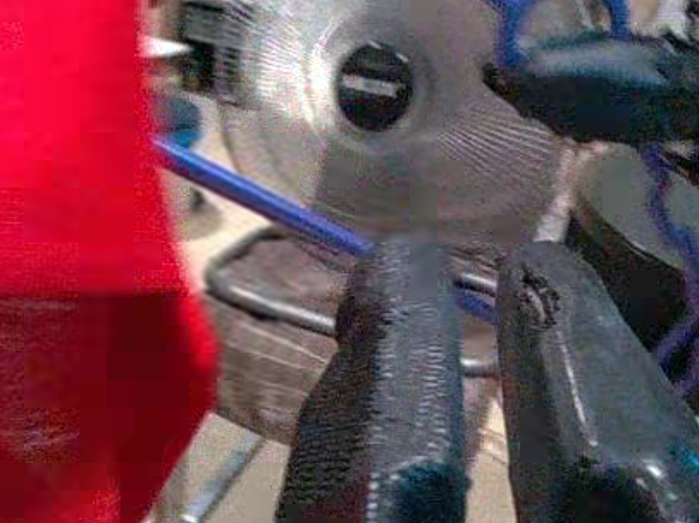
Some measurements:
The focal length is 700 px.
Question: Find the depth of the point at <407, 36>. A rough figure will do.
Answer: 0.79 m

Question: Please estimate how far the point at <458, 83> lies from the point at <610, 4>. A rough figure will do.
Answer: 0.60 m

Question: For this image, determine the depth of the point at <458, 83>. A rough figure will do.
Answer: 0.79 m

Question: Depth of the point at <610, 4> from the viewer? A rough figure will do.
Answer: 0.20 m

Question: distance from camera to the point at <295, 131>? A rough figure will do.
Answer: 0.83 m

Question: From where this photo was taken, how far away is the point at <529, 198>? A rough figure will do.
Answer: 0.81 m

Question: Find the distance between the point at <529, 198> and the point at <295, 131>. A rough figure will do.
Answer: 0.29 m

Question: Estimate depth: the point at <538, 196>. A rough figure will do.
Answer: 0.81 m

